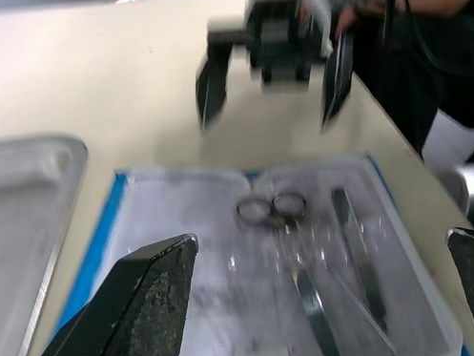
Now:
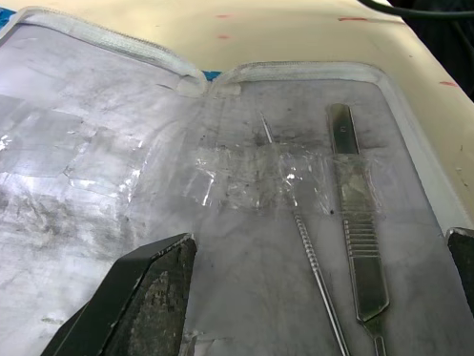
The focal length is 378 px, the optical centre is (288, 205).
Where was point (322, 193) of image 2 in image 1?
[341, 253]
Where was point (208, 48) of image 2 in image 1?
[239, 150]
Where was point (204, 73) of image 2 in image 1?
[248, 177]
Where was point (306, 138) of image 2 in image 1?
[324, 217]
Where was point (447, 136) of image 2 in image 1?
[412, 195]
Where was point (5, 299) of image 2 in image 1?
[197, 341]
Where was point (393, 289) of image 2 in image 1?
[389, 304]
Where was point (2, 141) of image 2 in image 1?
hidden
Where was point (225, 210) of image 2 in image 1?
[288, 273]
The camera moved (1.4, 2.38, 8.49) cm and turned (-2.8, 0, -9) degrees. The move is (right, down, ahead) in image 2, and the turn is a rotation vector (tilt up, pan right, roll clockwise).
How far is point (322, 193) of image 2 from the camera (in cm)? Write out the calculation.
Same point in image 1: (341, 253)
Lens distortion: small
Corrected for the turn = (341, 253) rotated by (2.8, 0, 9) degrees = (334, 242)
Shift in y = 242 - 193 = 49 px
Pixels from centre = 242 - 205 = 37 px
Depth = (focal length * move down - pixels from centre * move ahead) / shift = (378 * 2.38 - 37 * 8.49) / 49 = (899.64 - 314.13) / 49 = 585.51 / 49 = 11.9 cm
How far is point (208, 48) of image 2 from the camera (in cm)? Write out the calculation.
Same point in image 1: (239, 150)
Lens distortion: small
Corrected for the turn = (239, 150) rotated by (2.8, 0, 9) degrees = (249, 124)
Shift in y = 124 - 48 = 76 px
Pixels from centre = 124 - 205 = -81 px
Depth = (focal length * move down - pixels from centre * move ahead) / shift = (378 * 2.38 - (-81) * 8.49) / 76 = (899.64 - (-687.69)) / 76 = 1587.33 / 76 = 20.9 cm
